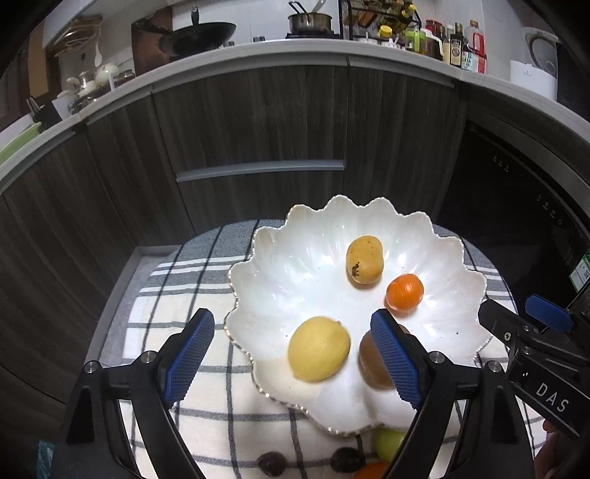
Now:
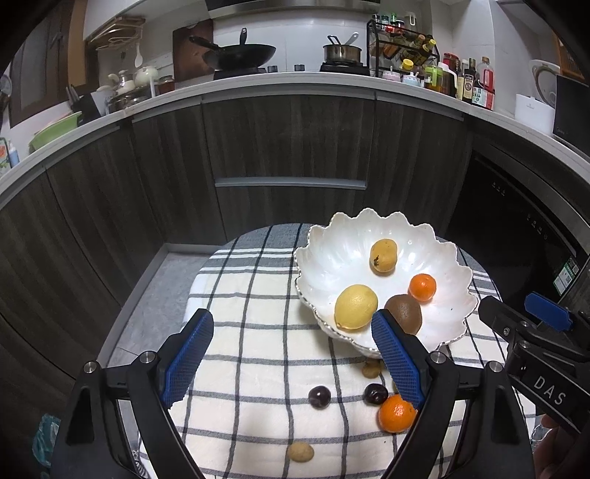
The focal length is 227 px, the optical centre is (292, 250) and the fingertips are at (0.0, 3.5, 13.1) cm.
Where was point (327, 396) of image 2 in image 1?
[281, 465]
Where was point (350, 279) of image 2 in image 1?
[316, 298]
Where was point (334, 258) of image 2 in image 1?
[294, 268]
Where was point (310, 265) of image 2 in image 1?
[257, 283]
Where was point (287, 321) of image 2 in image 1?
[232, 361]
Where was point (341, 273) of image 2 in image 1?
[304, 289]
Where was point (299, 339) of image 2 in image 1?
[247, 385]
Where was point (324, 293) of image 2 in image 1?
[277, 322]
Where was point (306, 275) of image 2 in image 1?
[248, 301]
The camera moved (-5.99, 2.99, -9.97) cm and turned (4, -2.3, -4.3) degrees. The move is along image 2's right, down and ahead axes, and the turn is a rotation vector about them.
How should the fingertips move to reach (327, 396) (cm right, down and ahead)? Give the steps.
Same point in image 1: (281, 465)
Lens distortion: too large to triangulate
Depth by eye ≈ 21.3 cm
Right of the camera ≈ 3.9 cm
Down from the camera ≈ 16.3 cm
Offset = (right, down, depth) - fingertips = (3.9, 16.3, 21.3) - (0.0, 3.5, 13.1) = (3.9, 12.8, 8.2) cm
Between the fingers? no
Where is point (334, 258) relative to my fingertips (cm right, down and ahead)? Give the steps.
Same point in image 1: (294, 268)
Lens distortion: small
With the camera's turn undone = (294, 268) rotated by (-4, 2.3, 4.3) degrees = (301, 285)
Parallax in x = 301 - 334 = -33 px
Pixels from centre = 301 - 292 = 9 px
Depth = (focal length × move right - pixels from centre × move ahead) / parallax = (227 × (-5.99) - 9 × (-9.97)) / (-33) = (-1359.73 - (-89.73)) / (-33) = -1270 / (-33) = 38.5 cm
Right of the camera = (x - centre x) × depth / focal length = (334 - 292) × 38.5 / 227 = 7.1 cm
Down from the camera = (y - centre y) × depth / focal length = (258 - 250) × 38.5 / 227 = 1.4 cm
Offset = (right, down, depth) - fingertips = (7.1, 1.4, 38.5) - (0.0, 3.5, 13.1) = (7.1, -2.1, 25.4) cm
Between the fingers? no
